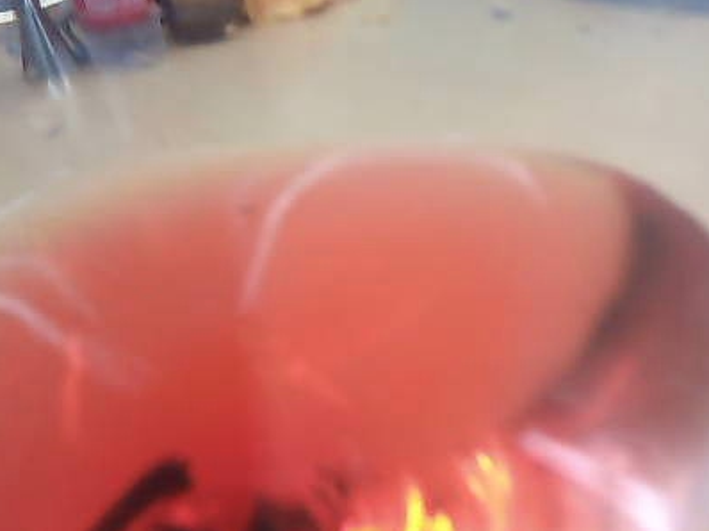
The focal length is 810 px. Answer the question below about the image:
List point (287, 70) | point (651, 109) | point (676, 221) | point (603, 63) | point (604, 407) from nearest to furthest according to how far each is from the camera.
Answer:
point (604, 407)
point (676, 221)
point (651, 109)
point (603, 63)
point (287, 70)

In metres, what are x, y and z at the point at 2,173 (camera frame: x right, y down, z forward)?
(-0.244, -0.063, 0.576)

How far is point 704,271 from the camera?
1.087 feet

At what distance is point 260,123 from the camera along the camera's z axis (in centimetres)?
58.7

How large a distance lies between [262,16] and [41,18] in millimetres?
234

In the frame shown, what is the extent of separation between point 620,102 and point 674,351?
0.881 ft

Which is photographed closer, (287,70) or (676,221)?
(676,221)

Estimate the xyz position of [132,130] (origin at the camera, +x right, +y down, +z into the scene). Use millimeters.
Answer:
(-164, -99, 615)

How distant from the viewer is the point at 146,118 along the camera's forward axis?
64.3 cm

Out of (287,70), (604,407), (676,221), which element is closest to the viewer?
(604,407)

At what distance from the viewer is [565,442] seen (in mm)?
259

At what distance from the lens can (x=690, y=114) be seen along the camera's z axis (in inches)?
19.01

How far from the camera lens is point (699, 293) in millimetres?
320

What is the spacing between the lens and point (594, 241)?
37.0cm

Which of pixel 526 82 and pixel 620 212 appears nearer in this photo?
pixel 620 212

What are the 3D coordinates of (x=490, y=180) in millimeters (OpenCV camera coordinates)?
(75, -46, 446)

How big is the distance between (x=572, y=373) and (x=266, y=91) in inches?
17.25

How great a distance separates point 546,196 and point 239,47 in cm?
47.9

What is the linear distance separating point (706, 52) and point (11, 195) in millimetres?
482

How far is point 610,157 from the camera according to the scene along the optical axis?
44.7 centimetres

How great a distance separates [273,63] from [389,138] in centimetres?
25.2

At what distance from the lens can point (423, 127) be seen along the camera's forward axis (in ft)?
1.738
